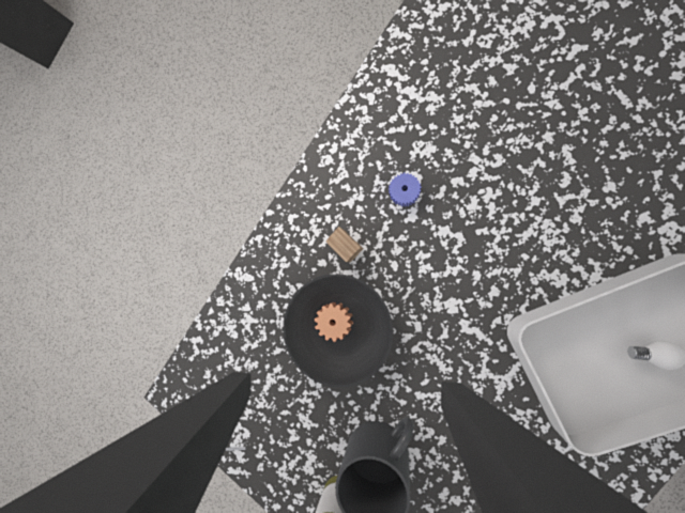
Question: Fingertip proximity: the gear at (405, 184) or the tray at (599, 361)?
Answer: The gear.

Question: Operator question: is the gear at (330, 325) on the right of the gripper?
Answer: Nope.

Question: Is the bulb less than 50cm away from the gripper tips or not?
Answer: Yep.

